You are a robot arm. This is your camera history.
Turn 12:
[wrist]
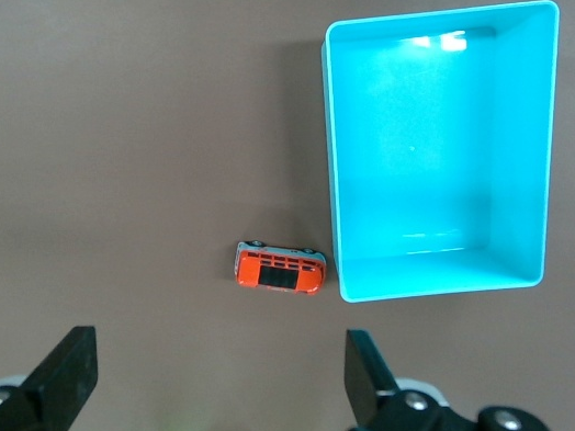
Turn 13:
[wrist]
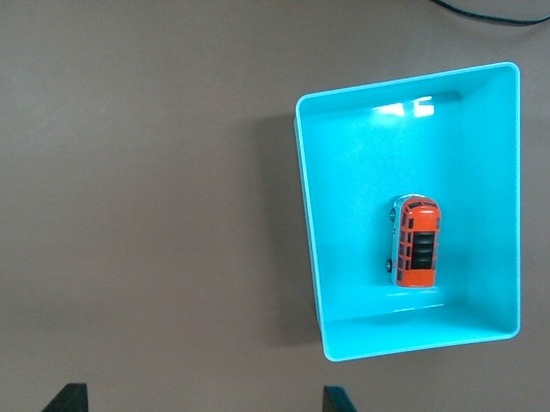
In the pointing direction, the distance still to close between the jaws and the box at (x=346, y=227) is four hundred eight millimetres.
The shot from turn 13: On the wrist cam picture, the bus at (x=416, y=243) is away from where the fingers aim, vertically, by twenty-seven millimetres up.
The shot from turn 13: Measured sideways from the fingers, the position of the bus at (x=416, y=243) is two hundred forty-seven millimetres to the right.
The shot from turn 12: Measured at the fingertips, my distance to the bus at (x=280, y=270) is three hundred ninety-three millimetres.
